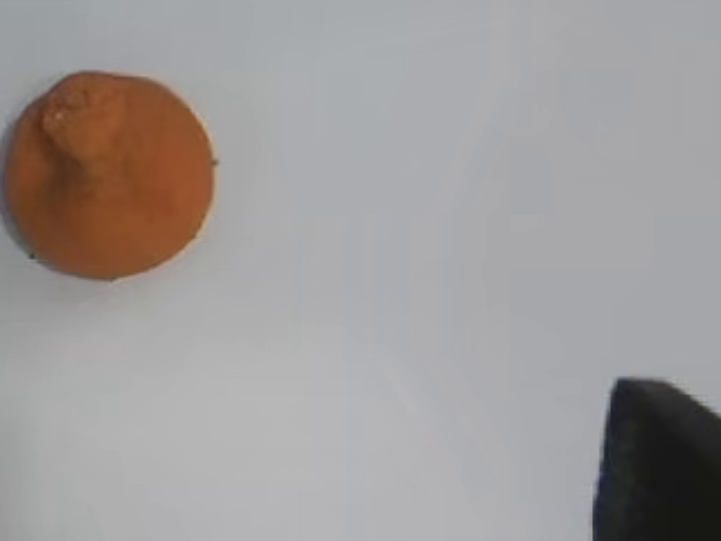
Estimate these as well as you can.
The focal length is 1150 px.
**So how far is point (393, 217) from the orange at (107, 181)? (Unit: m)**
0.107 metres

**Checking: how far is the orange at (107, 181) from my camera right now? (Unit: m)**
0.395 metres

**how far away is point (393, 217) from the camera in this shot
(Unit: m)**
0.430 metres

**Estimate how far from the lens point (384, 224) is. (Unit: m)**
0.430 metres

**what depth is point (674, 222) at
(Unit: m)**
0.436 metres

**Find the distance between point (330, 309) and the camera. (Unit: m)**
0.421 metres

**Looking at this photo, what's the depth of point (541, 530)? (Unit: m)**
0.410 metres

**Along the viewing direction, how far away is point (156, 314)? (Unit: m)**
0.416 metres

